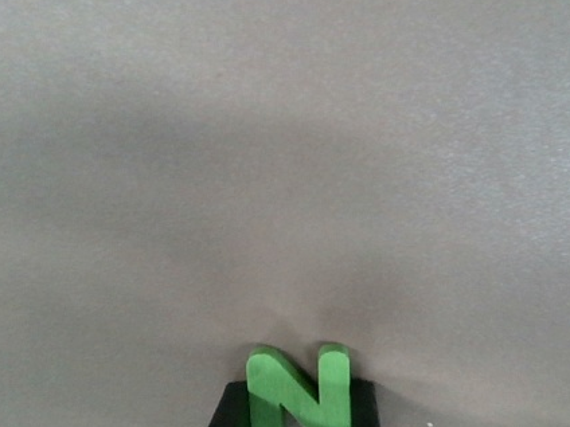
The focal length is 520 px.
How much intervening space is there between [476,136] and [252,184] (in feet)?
0.21

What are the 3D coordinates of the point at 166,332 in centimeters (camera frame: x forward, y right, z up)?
(16.0, -3.6, -3.6)

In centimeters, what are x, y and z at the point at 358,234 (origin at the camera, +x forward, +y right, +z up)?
(15.0, 2.1, -0.6)

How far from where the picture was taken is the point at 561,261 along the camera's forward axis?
0.14 meters

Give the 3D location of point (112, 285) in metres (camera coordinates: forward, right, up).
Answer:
(0.160, -0.051, -0.022)

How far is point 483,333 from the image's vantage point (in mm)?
149

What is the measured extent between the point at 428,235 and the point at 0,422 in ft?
0.48

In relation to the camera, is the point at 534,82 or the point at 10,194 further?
the point at 10,194

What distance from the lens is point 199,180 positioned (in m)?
0.15

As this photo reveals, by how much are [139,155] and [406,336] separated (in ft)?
0.31

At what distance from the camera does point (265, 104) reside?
0.15 metres

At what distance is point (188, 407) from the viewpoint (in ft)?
0.53

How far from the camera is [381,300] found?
15.2 centimetres

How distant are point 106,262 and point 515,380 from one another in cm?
12.8

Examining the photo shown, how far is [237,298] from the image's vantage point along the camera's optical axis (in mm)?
157

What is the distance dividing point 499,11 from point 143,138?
0.349 feet

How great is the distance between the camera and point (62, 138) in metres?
0.16

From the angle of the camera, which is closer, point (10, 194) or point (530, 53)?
point (530, 53)

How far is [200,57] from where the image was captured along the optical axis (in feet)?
0.49

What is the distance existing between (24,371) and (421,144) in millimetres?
139
